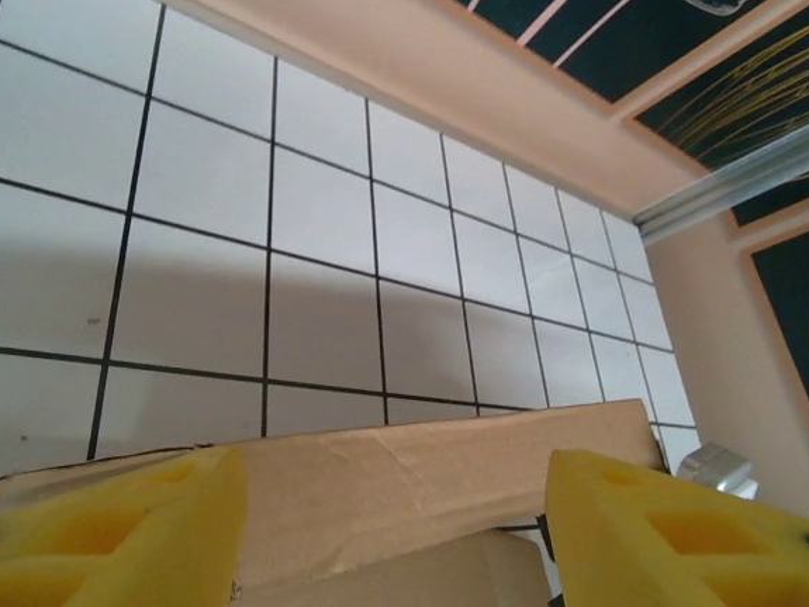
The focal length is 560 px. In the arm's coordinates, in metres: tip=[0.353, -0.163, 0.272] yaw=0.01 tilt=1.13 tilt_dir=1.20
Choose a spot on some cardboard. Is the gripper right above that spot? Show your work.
Cardboard: pixel (341, 500)
Where the gripper would land: (65, 557)
Gap right in the image: about 0.050 m
Gap up in the image: about 0.011 m
Image right, in the arm's axes = (cos(yaw), sin(yaw)) = (cos(0.01), sin(0.01)) = (1.000, 0.010)
Image up, in the arm's axes = (-sin(yaw), cos(yaw)) = (-0.010, 1.000)
Move = gap right * image right + gap up * image up = 0.050 * (1.000, 0.010) + 0.011 * (-0.010, 1.000) = (0.050, 0.011) m
New position = tip + move = (0.353, -0.163) + (0.050, 0.011) = (0.403, -0.152) m
Distance to move = sqrt(0.050^2 + 0.011^2) = 0.051 m
Lined up (within 0.02 m)? 0.051 >= 0.02, so no
